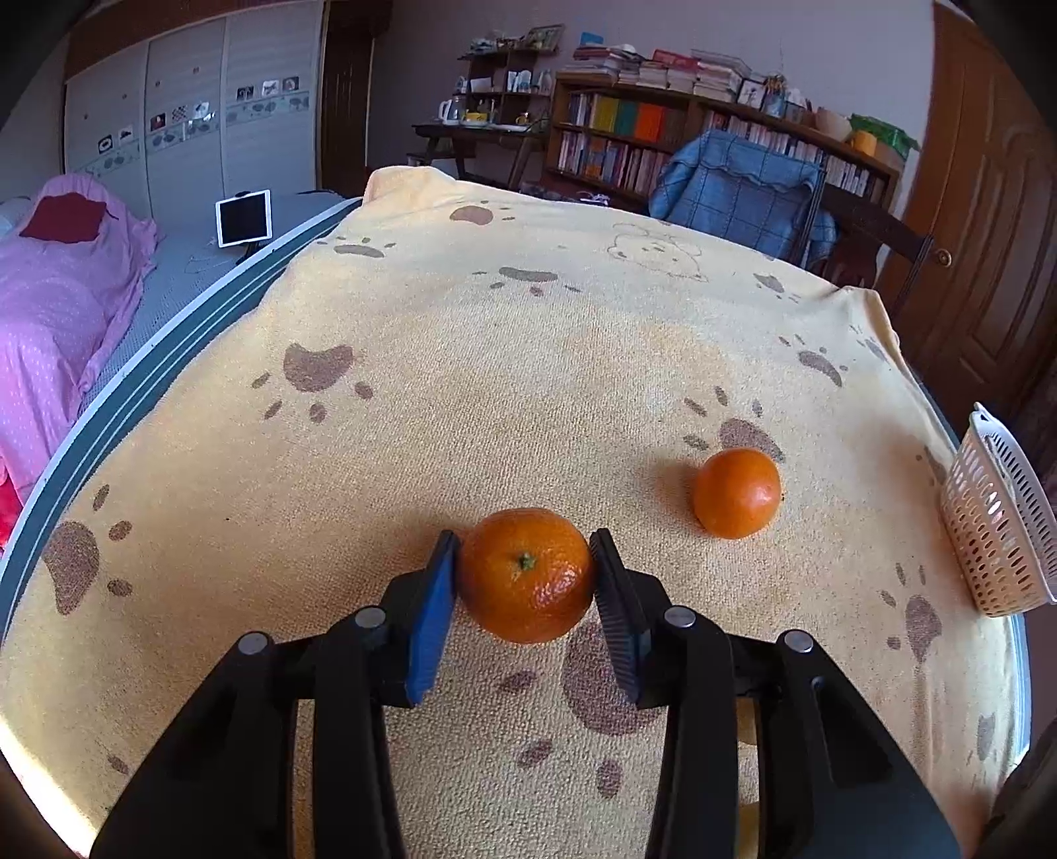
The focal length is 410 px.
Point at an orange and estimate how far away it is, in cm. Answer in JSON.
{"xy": [522, 573], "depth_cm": 9.9}
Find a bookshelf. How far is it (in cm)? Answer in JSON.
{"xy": [581, 88], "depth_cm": 144.8}
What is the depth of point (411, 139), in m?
3.14
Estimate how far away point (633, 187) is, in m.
1.54
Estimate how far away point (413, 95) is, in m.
2.85
